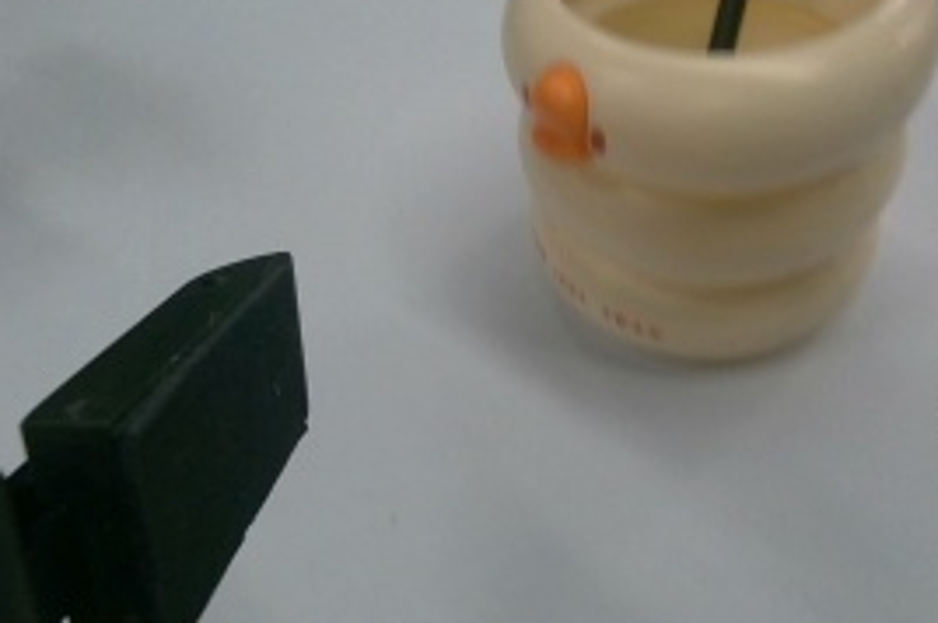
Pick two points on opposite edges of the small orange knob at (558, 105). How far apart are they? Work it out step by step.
Physical size ≈ 2.0 cm
Edges: (554, 64), (564, 158)
Size in pixels = sqrt((564 - 554)^2 + (158 - 64)^2) = 95 px
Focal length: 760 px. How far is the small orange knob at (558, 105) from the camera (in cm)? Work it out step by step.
Depth = focal length * physical size / size in pixels = 760 * 2.0 / 95 = 16.0 cm
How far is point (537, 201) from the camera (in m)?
0.229
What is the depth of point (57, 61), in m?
0.362
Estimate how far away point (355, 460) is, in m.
0.212
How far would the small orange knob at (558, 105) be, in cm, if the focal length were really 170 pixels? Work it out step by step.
Depth = focal length * physical size / size in pixels = 170 * 2.0 / 95 = 3.6 cm
